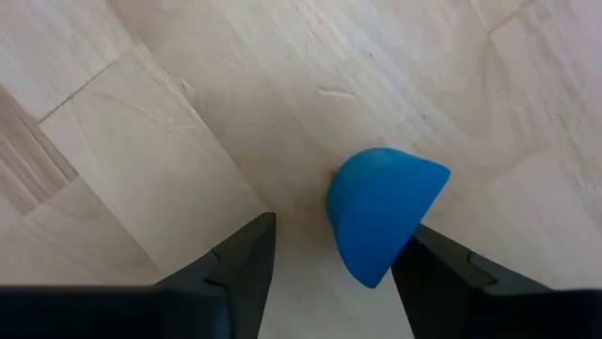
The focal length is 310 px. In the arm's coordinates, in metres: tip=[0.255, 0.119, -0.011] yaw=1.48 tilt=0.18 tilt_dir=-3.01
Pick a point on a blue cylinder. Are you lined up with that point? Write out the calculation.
Blue cylinder: pixel (382, 212)
Spot straight below the gripper: (332, 224)
Offset right in the image ~ 0.012 m
Offset up in the image ~ 0.013 m
Image right, in the arm's axes = (cos(yaw), sin(yaw)) = (cos(1.48), sin(1.48)) = (0.091, 0.996)
Image up, in the arm's axes = (-sin(yaw), cos(yaw)) = (-0.996, 0.091)
Move = offset right * image right + offset up * image up = 0.012 * (0.091, 0.996) + 0.013 * (-0.996, 0.091) = (-0.012, 0.013) m
Target = tip + move = (0.255, 0.119) + (-0.012, 0.013) = (0.243, 0.132) m
Distance to move = sqrt((-0.012)**2 + 0.013**2) = 0.018 m
Lined up (within 0.02 m)? 0.018 < 0.02, so yes
